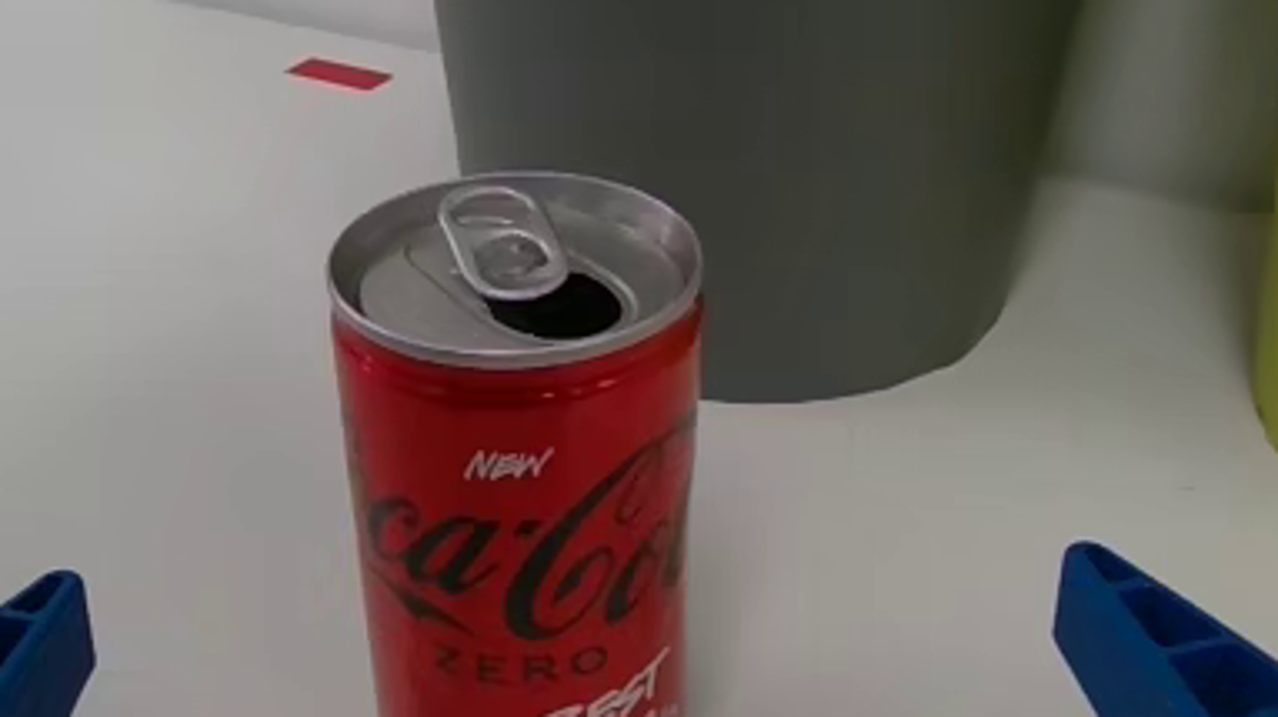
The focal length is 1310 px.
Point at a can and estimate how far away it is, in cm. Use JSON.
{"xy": [515, 401], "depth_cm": 16.2}
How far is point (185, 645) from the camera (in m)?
0.259
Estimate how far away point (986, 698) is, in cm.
24.4
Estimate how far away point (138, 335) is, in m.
0.364
